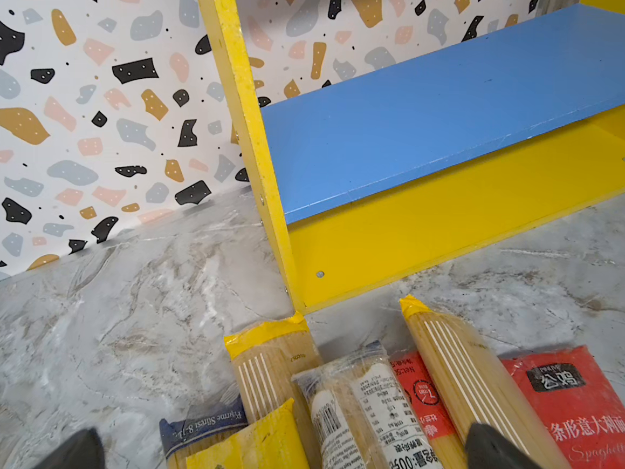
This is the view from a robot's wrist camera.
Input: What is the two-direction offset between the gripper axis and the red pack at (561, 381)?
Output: It's 22.6 cm right and 13.6 cm down.
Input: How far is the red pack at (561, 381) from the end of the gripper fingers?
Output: The red pack at (561, 381) is 30.5 cm away.
